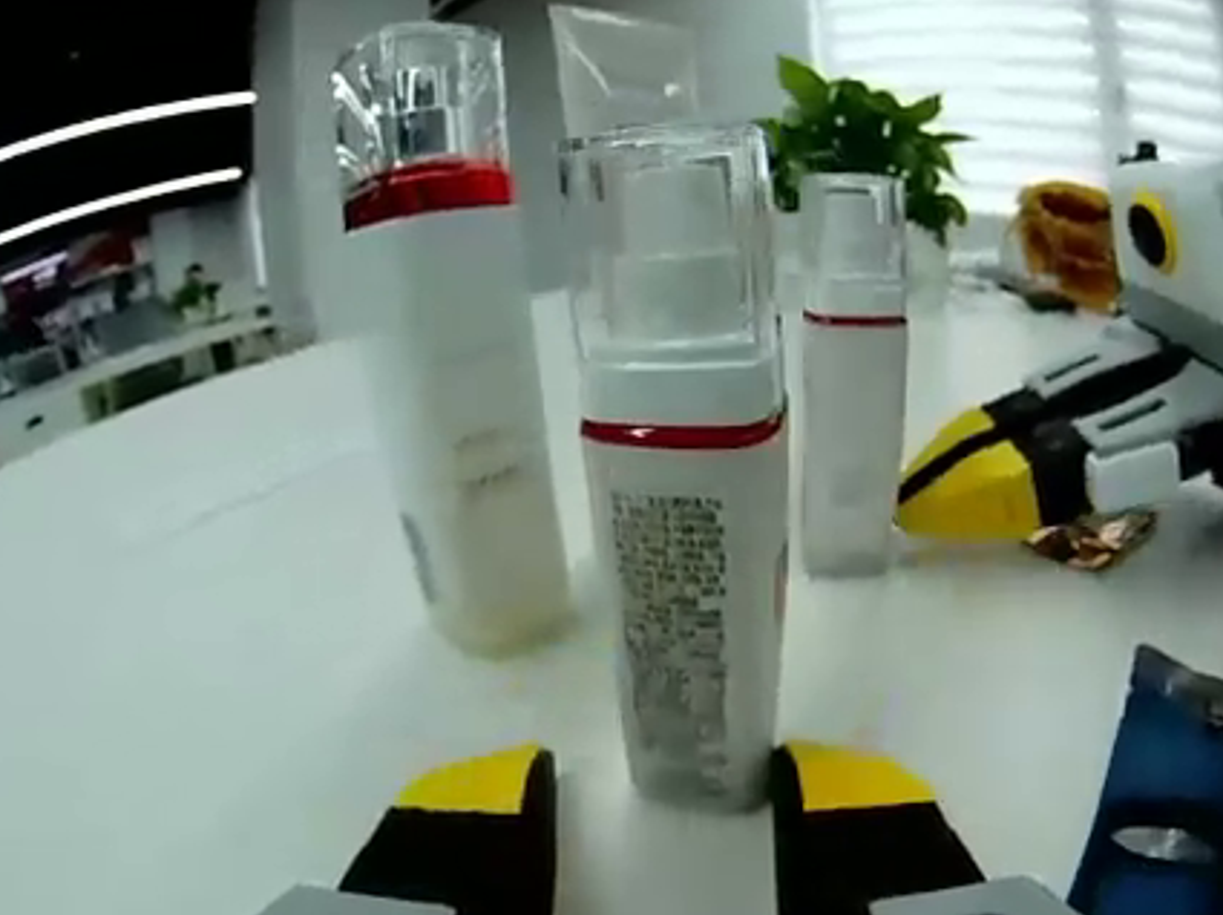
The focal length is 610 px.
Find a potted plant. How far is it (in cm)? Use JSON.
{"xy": [844, 125], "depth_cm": 72.0}
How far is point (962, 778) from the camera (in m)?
0.11
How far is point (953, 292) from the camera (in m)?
0.94
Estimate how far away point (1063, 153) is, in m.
1.56
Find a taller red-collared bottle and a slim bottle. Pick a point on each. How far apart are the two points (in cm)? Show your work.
Taller red-collared bottle: pixel (424, 148), depth ≈ 11.9 cm
Slim bottle: pixel (666, 202), depth ≈ 7.1 cm
Gap in the image plane ≈ 6.7 cm
Depth gap = 11.9 − 7.1 = 4.8 cm
Total distance = √(gap in the image plane² + depth gap²) = √(6.7² + 4.8²) = 8.2 cm
